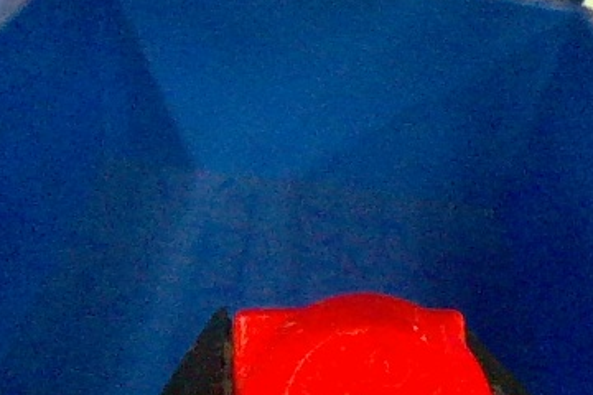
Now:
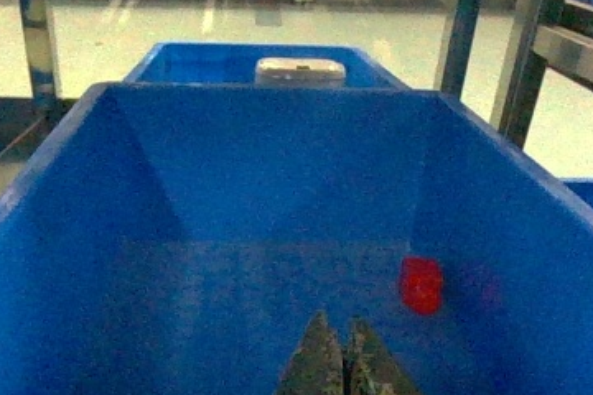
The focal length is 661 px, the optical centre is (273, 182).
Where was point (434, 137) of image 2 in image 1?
[560, 73]
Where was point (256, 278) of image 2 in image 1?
[273, 242]
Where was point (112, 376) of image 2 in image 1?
[41, 389]
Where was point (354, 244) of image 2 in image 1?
[417, 201]
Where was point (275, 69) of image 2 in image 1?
out of view
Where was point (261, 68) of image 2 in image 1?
out of view
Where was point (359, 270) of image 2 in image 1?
[418, 247]
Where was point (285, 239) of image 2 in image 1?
[324, 182]
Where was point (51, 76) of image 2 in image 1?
out of view
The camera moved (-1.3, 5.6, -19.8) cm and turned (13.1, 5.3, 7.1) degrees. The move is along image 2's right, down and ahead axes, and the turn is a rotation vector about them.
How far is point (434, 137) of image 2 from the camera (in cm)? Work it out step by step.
In image 1: (560, 73)
Lens distortion: small
Without the rotation = (560, 73) rotated by (-13.1, -5.3, -7.1) degrees = (480, 197)
Parallax in y = 197 - 137 = 60 px
Pixels from centre = 197 - 182 = 15 px
Depth = (focal length * move down - pixels from centre * move ahead) / parallax = (661 * 5.6 - 15 * (-19.8)) / 60 = (3701.6 - (-297)) / 60 = 3998.6 / 60 = 66.6 cm
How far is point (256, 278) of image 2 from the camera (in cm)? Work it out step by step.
In image 1: (273, 242)
Lens distortion: small
Without the rotation = (273, 242) rotated by (-13.1, -5.3, -7.1) degrees = (228, 404)
Parallax in y = 404 - 278 = 126 px
Pixels from centre = 404 - 182 = 222 px
Depth = (focal length * move down - pixels from centre * move ahead) / parallax = (661 * 5.6 - 222 * (-19.8)) / 126 = (3701.6 - (-4395.6)) / 126 = 8097.2 / 126 = 64.3 cm
